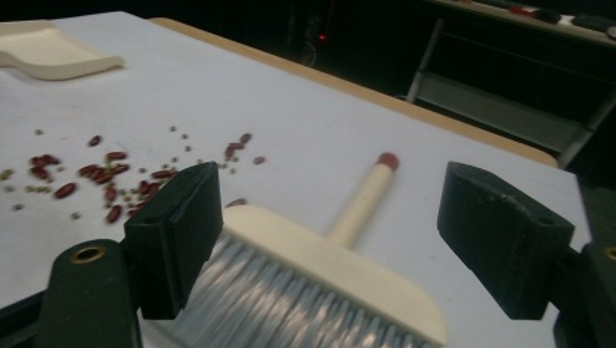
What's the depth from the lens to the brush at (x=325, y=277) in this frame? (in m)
0.220 m
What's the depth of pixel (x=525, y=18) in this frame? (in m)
1.009 m
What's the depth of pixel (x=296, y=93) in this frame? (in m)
0.452 m
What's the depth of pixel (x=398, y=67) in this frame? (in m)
1.681 m
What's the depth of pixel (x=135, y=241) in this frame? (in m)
0.064 m
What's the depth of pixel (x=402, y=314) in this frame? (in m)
0.209 m
